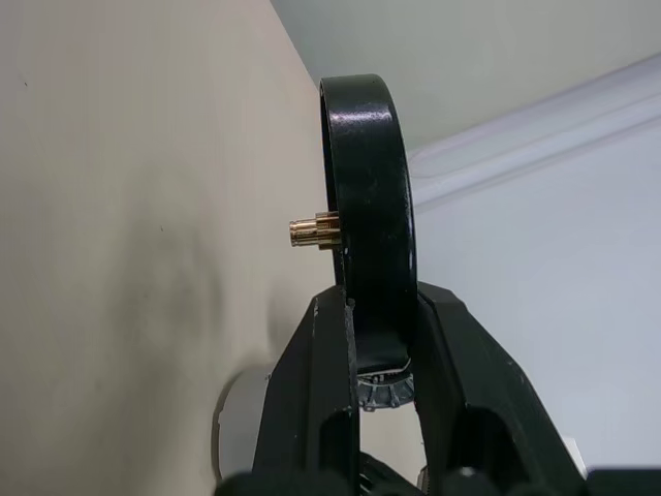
Which is the more distant of the surface at (184, 244) and the surface at (337, 333)? -> The surface at (184, 244).
How far apart, point to point, are the surface at (474, 196) and the surface at (184, 244) in centimeters? -> 93.7 cm.
Tell me if the surface at (243, 331) is nearer to the camera than 39 cm. -> Yes.
Checking: how far is the surface at (252, 280) from my camera right now in centimeters? -> 28.0 cm.
